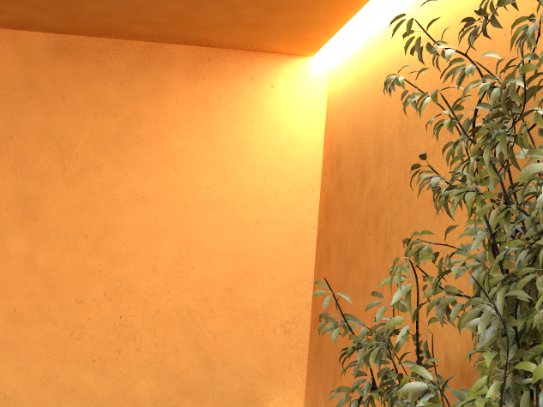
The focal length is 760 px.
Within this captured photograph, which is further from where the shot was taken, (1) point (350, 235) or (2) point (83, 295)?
(2) point (83, 295)

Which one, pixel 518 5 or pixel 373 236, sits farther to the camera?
pixel 373 236

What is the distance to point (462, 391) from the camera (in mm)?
2315

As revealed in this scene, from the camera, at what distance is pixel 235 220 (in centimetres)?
555

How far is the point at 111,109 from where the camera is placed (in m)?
5.42

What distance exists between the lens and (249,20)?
188 inches

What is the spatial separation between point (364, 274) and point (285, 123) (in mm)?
1661

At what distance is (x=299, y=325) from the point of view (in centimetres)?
561

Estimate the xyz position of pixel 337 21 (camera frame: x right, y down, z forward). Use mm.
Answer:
(395, -1098, 4689)

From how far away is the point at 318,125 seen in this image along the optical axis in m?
5.66

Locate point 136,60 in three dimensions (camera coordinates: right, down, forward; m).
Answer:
(-0.97, -1.03, 5.46)

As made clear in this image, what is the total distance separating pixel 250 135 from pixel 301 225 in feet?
2.48

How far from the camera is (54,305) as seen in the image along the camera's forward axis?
5332 millimetres

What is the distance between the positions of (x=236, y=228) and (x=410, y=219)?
2093 millimetres

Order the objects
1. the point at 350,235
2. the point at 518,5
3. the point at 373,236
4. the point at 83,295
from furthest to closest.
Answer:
the point at 83,295 > the point at 350,235 > the point at 373,236 > the point at 518,5

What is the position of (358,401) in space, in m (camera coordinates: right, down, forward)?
(0.31, 0.72, 2.77)

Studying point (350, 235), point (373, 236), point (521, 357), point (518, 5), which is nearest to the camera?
point (521, 357)

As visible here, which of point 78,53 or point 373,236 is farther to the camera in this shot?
point 78,53

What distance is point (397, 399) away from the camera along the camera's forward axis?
2453 mm

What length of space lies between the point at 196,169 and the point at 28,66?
1.41m

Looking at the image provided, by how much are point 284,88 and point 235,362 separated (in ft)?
6.67

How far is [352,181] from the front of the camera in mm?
4753

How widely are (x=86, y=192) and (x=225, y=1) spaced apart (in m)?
1.82
